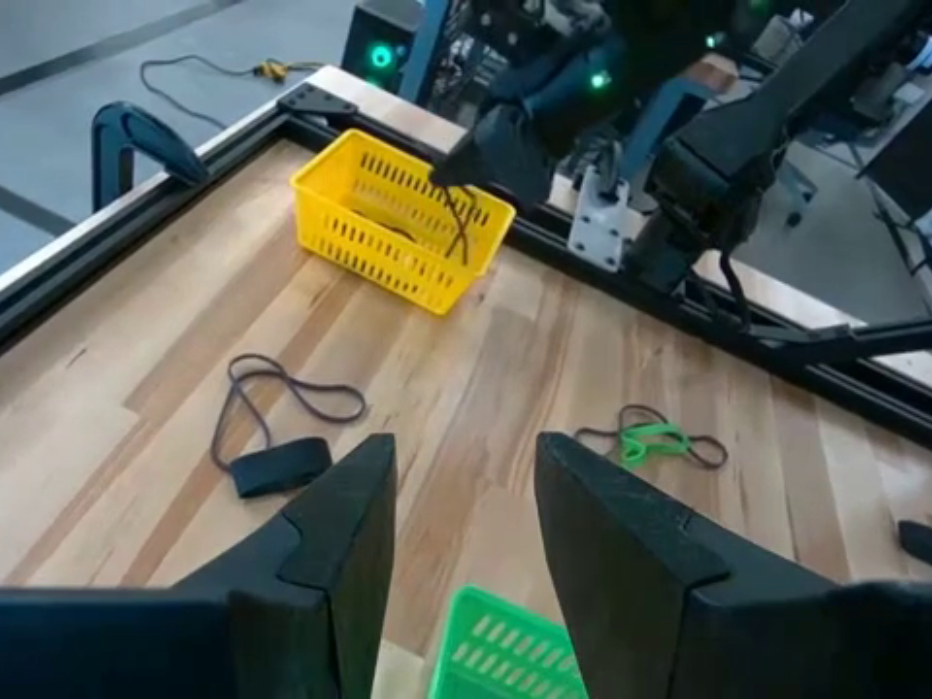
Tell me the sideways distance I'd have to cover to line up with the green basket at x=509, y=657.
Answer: In the left-right direction, the green basket at x=509, y=657 is displaced from the claw by 33 mm right.
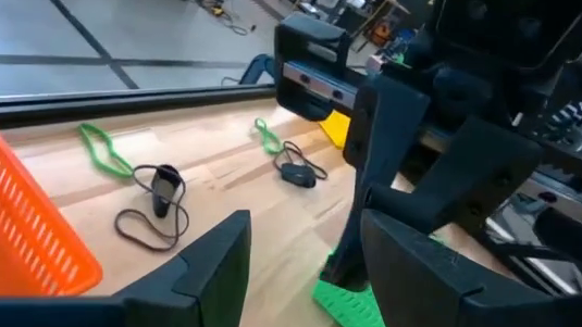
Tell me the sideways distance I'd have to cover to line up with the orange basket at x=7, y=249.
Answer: In the left-right direction, the orange basket at x=7, y=249 is displaced from the claw by 192 mm left.
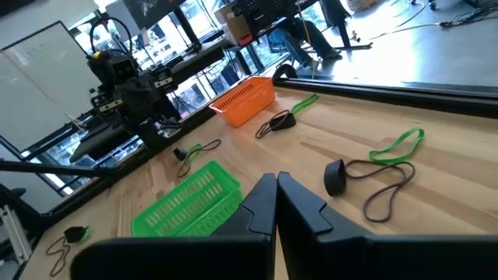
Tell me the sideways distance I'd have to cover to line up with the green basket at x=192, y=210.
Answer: In the left-right direction, the green basket at x=192, y=210 is displaced from the claw by 109 mm left.
